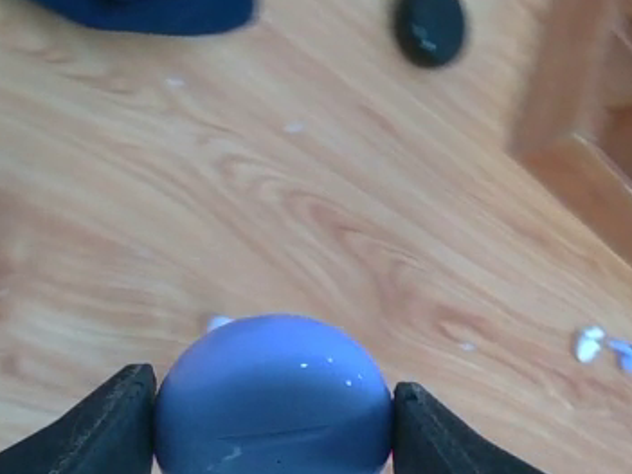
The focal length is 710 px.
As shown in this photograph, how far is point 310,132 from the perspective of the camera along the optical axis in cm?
35.8

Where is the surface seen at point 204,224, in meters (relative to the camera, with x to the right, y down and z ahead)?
(-0.050, -0.005, 0.314)

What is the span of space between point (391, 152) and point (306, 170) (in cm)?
6.1

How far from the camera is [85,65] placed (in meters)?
0.289

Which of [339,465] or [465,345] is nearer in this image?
[339,465]

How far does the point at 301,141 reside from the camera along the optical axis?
1.162 ft

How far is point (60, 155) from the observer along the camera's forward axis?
0.277 m

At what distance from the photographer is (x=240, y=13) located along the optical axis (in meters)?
0.302

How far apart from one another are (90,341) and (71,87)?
10.2 centimetres

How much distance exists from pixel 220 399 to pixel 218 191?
0.667 ft

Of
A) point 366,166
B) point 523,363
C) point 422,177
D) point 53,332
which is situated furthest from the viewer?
point 523,363

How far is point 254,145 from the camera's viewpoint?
13.24 inches

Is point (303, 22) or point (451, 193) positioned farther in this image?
point (451, 193)

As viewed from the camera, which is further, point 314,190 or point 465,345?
point 465,345

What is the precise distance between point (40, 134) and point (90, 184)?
1.06 inches

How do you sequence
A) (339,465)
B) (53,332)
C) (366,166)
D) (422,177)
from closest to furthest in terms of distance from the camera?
(339,465), (53,332), (366,166), (422,177)

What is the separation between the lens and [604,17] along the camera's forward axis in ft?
1.486

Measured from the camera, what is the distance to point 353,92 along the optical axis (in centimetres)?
38.0

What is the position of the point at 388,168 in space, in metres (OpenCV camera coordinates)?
(0.038, -0.036, 0.388)

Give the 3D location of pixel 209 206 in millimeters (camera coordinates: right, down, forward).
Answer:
(-48, -13, 316)

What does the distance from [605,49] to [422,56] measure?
0.126m

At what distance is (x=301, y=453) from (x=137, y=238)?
18.4cm

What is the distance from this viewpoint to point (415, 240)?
395mm
